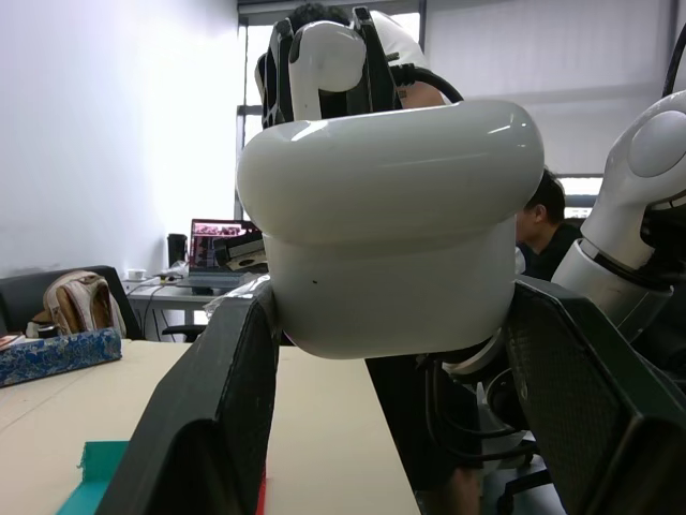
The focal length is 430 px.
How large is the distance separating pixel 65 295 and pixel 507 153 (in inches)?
42.85

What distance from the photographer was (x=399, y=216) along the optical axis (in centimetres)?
7.5

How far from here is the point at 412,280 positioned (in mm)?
85

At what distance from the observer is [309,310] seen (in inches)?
3.52

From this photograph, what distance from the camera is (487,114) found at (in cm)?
7.4

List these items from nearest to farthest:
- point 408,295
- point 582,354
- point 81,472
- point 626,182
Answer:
point 582,354, point 408,295, point 626,182, point 81,472

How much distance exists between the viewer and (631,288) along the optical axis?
0.267m

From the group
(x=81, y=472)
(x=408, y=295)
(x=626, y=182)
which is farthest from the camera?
(x=81, y=472)

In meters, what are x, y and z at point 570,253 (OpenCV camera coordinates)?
(0.164, -0.006, 0.300)

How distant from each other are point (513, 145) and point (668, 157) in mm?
222

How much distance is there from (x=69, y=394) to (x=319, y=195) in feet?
2.043

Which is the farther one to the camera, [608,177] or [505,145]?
[608,177]

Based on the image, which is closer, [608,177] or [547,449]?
[547,449]

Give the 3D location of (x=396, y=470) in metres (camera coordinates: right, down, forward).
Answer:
(0.051, 0.193, 0.390)

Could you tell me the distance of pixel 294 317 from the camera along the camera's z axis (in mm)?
91

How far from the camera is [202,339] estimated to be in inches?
2.78

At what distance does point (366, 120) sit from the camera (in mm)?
77

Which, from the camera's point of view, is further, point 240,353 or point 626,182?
point 626,182

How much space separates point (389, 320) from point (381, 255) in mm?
15

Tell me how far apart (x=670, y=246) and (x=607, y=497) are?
9.71 inches

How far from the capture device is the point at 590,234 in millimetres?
282

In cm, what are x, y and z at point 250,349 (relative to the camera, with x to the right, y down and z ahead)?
(-1.5, 1.5, 7.2)

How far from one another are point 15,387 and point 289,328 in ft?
2.154
